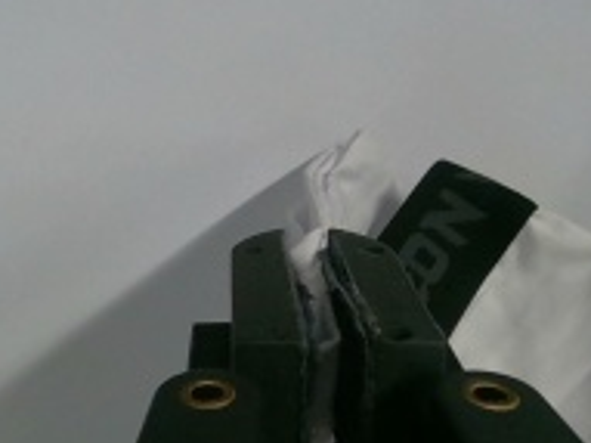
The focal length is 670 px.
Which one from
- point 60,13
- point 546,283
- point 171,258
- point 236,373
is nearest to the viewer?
point 236,373

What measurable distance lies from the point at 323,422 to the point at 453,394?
27mm

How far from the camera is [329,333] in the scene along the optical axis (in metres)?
0.094

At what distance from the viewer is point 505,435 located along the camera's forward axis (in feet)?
0.215

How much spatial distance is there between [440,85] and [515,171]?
0.058 metres

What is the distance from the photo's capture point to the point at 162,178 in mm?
236

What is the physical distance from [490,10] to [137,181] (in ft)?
0.838

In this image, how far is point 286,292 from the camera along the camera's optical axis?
9.4 centimetres

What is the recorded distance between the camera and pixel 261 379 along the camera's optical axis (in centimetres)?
8.0

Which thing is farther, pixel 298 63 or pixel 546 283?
pixel 298 63

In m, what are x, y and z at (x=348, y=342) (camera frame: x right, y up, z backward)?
(0.007, -0.016, -0.088)

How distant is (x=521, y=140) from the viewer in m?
0.324

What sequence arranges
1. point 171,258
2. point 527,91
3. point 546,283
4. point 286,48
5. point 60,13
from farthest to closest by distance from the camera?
point 527,91 > point 286,48 > point 60,13 > point 546,283 > point 171,258

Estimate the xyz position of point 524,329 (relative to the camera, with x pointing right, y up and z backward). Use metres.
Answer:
(0.075, -0.036, -0.227)

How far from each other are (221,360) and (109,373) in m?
0.108

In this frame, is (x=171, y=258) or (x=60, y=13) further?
(x=60, y=13)

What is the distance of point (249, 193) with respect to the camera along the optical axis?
0.800ft

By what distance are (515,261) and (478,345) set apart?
40 millimetres

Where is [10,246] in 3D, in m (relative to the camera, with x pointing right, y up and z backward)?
(-0.087, -0.008, -0.200)

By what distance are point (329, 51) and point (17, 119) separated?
150 mm

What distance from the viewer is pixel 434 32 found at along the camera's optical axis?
362 mm

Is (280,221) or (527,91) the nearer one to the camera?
(280,221)

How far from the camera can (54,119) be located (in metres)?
0.241
